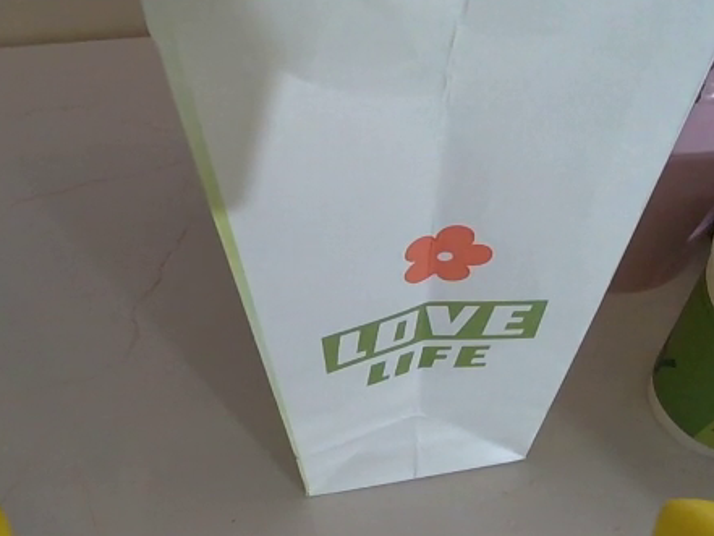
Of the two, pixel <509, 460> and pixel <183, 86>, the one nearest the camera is pixel <183, 86>.
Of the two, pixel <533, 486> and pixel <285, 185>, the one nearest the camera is pixel <285, 185>.
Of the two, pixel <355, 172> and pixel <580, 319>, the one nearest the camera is pixel <355, 172>.
